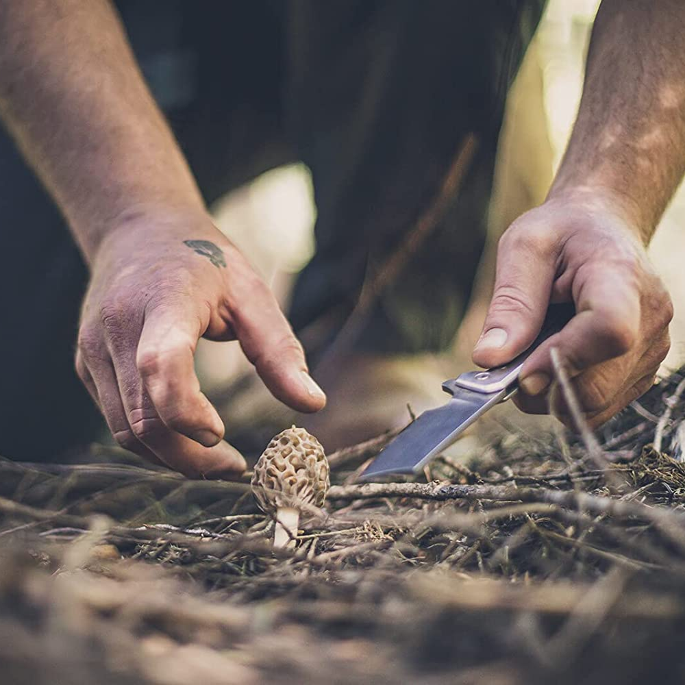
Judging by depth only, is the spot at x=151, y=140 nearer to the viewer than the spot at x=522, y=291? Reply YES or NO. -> NO
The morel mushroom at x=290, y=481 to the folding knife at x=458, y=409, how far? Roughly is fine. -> 9 cm
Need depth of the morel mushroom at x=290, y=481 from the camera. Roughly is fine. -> 50 cm
